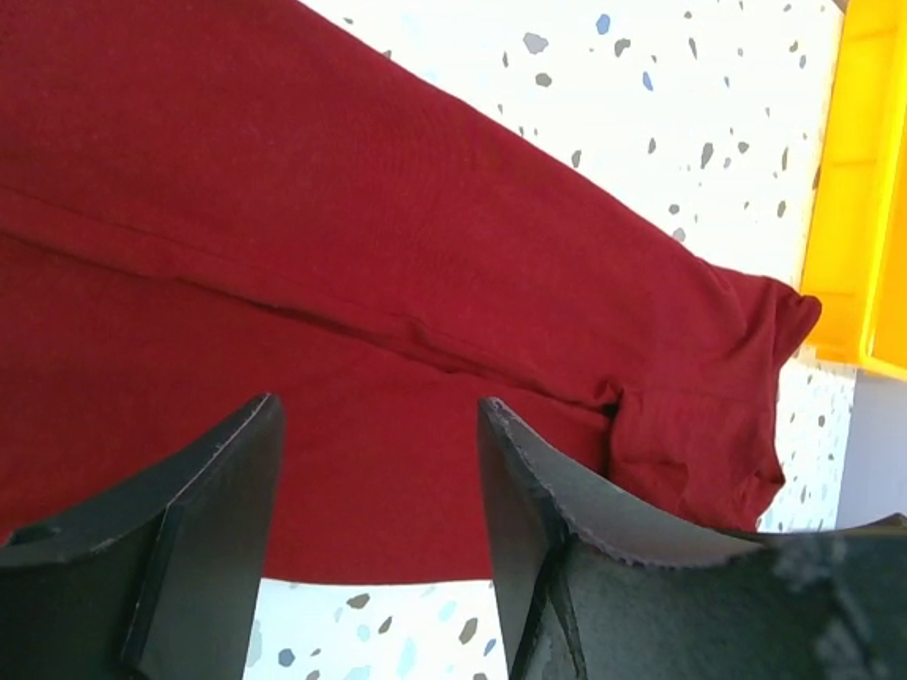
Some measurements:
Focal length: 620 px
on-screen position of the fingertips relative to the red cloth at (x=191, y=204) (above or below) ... below
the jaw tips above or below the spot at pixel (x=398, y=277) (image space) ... below
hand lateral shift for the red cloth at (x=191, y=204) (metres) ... left: 0.07
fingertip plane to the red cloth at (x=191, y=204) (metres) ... 0.10
